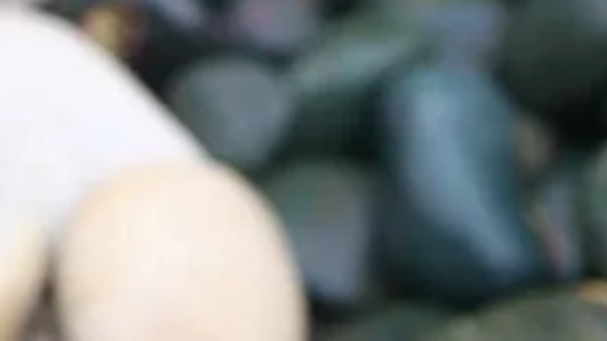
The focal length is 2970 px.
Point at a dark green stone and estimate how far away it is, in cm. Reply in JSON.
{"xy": [455, 189], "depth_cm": 68.6}
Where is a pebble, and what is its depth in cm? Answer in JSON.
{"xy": [33, 113], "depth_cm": 64.5}
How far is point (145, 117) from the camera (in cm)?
65.4
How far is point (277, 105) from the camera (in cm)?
71.9
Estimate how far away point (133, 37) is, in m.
0.731
